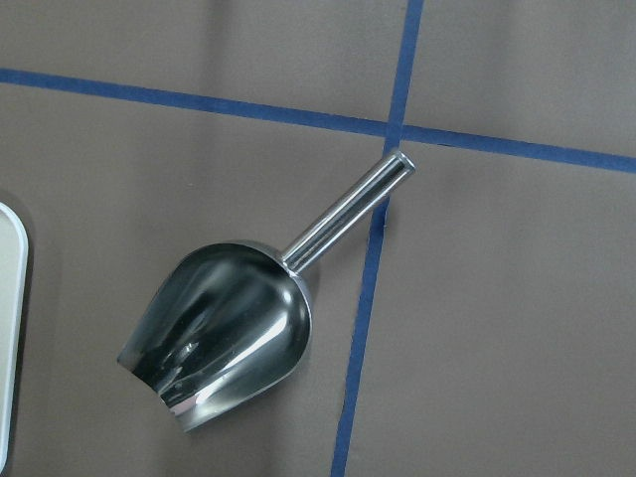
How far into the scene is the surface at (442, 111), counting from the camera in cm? Roughly 30.8cm
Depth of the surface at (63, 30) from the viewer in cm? Roughly 31.8cm
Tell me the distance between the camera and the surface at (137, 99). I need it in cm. Roughly 31.9cm
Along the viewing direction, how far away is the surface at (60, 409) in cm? Roughly 33.9cm
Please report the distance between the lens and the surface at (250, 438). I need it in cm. Roughly 33.2cm
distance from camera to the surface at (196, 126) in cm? Roughly 31.8cm
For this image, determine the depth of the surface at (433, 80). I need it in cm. Roughly 30.7cm
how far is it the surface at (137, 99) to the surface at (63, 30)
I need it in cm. Roughly 7.1cm
